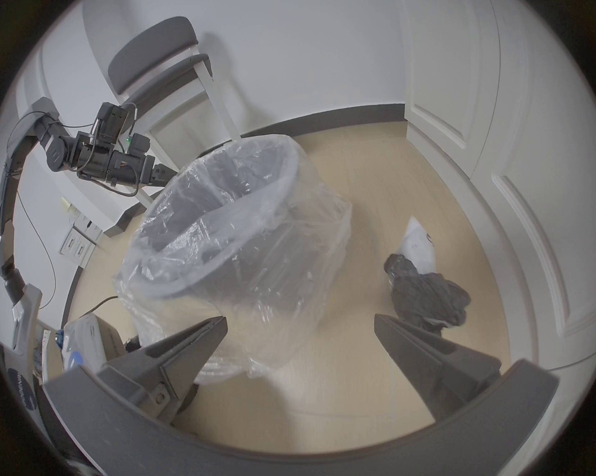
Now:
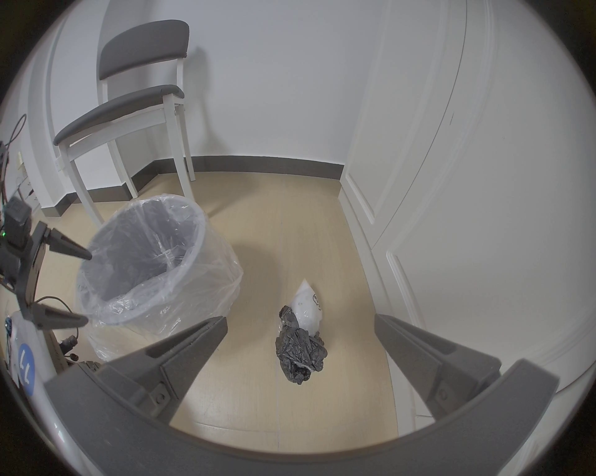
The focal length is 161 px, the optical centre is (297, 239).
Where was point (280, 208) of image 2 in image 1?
[349, 158]
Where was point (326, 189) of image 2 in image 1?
[390, 132]
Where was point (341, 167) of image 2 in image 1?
[401, 106]
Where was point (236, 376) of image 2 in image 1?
[340, 349]
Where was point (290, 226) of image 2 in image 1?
[367, 173]
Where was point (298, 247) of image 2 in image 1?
[383, 192]
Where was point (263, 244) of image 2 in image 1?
[342, 195]
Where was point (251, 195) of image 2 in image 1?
[312, 153]
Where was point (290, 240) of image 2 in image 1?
[372, 186]
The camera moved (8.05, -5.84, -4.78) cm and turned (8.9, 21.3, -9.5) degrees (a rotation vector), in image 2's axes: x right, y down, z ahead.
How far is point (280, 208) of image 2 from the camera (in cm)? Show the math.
Same point in image 1: (349, 158)
Lens distortion: too large to triangulate
Depth ≈ 63.9 cm
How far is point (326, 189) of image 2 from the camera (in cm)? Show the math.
Same point in image 1: (390, 132)
Lens distortion: too large to triangulate
Depth ≈ 79.8 cm
